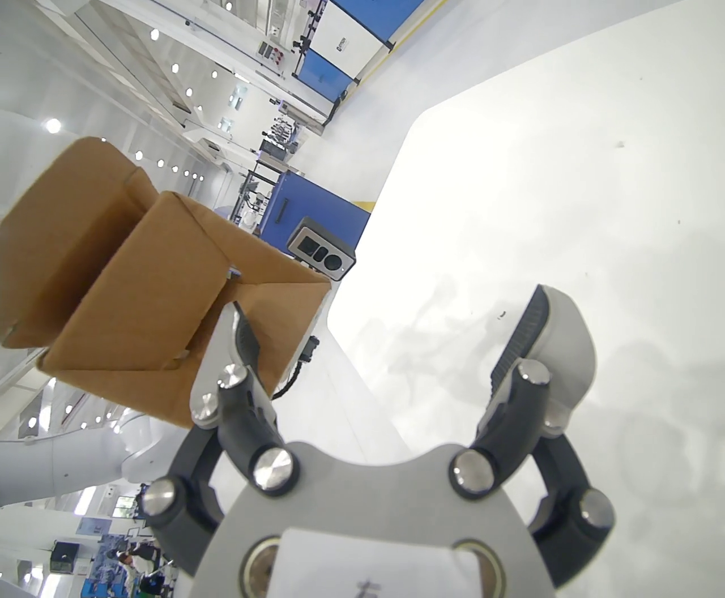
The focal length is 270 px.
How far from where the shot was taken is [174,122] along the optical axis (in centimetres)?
528.0

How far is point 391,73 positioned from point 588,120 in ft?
13.793

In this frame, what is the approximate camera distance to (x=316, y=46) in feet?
13.851

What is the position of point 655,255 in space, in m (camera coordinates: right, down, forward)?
(0.231, -0.028, 0.216)

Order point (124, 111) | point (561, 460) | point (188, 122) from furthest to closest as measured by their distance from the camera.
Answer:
point (188, 122), point (124, 111), point (561, 460)

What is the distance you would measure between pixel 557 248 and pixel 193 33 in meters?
5.779

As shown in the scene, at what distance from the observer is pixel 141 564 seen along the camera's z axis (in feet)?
10.722

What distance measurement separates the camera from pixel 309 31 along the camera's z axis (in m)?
4.128

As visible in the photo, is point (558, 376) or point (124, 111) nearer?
point (558, 376)

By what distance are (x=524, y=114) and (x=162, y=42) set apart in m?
6.675

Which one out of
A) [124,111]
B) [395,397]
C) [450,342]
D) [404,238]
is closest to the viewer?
[450,342]

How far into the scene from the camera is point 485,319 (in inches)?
12.93

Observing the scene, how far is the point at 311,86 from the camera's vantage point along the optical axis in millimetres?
4947

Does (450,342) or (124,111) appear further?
(124,111)

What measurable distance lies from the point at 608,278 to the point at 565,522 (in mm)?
251

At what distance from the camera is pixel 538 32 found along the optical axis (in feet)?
4.674

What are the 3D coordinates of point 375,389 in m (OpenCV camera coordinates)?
(0.008, 0.168, 0.451)

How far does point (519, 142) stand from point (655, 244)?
0.236m

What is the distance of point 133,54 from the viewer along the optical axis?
399.1cm

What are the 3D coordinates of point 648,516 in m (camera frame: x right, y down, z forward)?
(0.185, 0.154, 0.165)

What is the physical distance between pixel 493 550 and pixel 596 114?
1.384ft

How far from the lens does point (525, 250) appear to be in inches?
12.45

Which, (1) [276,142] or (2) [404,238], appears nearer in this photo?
(2) [404,238]
